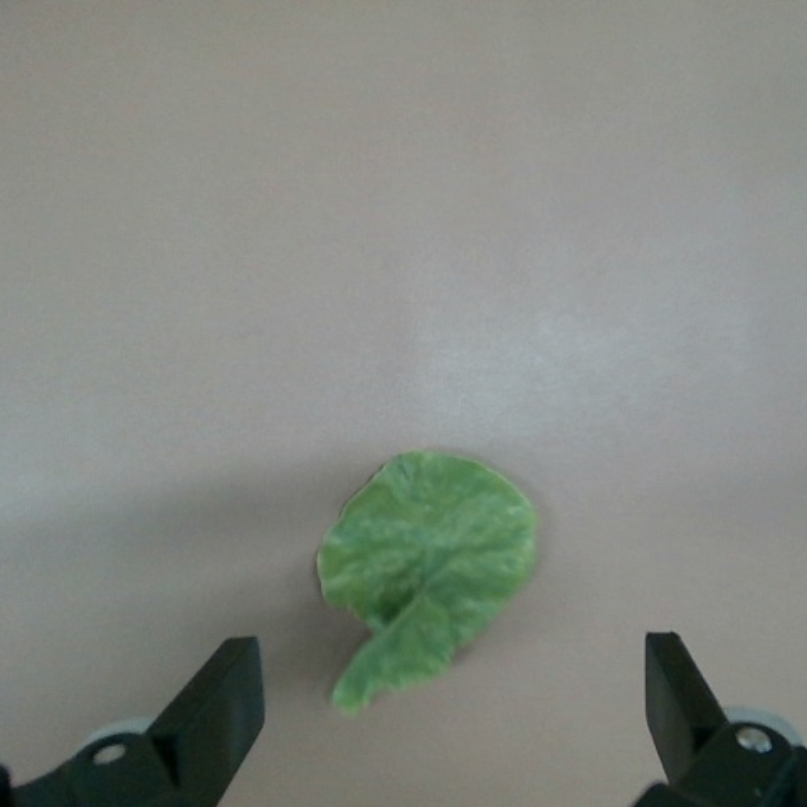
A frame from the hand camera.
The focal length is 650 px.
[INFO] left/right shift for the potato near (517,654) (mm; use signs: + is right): not in view
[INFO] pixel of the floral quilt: not in frame
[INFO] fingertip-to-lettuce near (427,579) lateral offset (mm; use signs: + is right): -26
